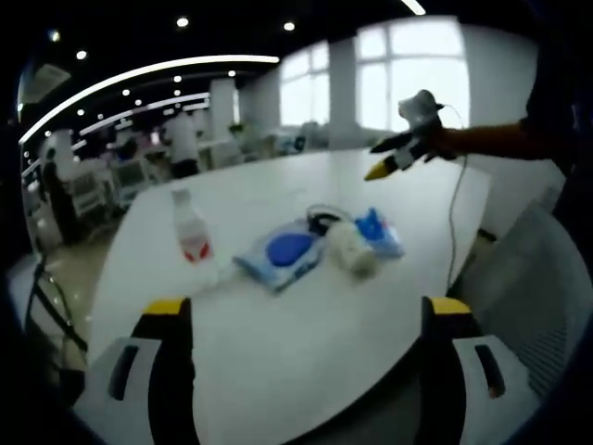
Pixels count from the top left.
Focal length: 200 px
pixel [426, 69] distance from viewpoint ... 1.606m
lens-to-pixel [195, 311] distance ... 0.252m
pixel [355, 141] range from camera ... 1.782m
